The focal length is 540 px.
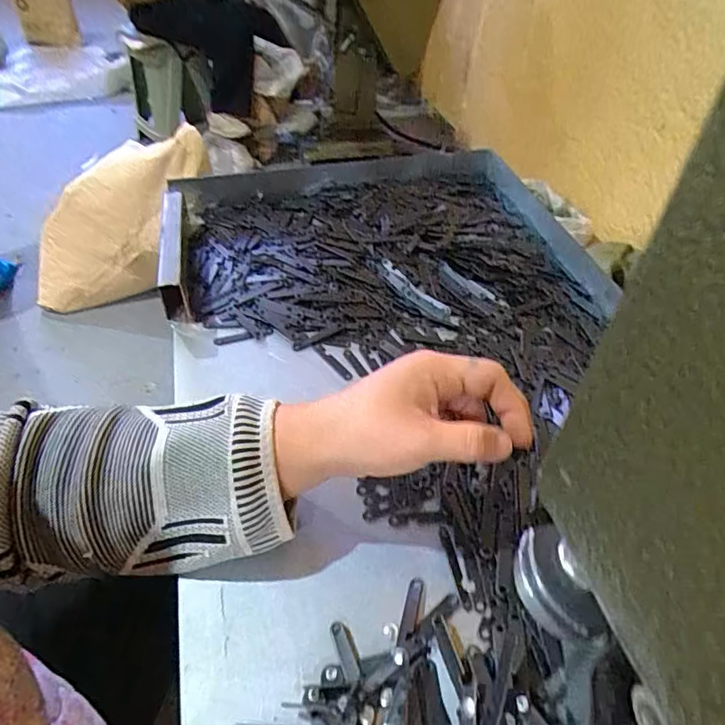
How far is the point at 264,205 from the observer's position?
62.2 centimetres

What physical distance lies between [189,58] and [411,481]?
258.3cm

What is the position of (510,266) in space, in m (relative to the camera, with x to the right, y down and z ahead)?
(0.146, -0.094, 0.530)

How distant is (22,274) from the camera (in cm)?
180.5

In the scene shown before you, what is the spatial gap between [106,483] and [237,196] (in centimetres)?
41.4

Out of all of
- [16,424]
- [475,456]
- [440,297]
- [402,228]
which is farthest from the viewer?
[402,228]

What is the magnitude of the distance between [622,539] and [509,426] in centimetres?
22.9

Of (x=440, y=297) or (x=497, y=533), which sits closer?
(x=497, y=533)

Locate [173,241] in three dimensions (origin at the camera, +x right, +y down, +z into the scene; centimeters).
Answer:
(-18.3, -11.7, 52.1)

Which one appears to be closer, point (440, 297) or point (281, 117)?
point (440, 297)

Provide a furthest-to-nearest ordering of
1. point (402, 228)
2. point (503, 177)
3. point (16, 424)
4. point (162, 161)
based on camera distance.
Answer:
point (162, 161) → point (503, 177) → point (402, 228) → point (16, 424)

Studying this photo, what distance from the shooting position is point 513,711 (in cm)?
26.9

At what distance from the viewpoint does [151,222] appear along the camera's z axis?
5.099 ft

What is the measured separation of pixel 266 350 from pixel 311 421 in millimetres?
180

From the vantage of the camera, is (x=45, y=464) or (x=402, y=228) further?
(x=402, y=228)

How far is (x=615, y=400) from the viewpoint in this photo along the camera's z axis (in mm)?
78

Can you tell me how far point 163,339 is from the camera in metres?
1.594

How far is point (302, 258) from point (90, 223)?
4.218 feet

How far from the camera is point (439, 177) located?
0.649 metres

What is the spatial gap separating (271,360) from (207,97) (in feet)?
7.663

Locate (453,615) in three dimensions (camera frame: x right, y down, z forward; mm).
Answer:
(53, 147, 313)

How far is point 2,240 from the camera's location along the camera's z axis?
1.897m

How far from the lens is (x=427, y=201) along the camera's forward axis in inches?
24.32
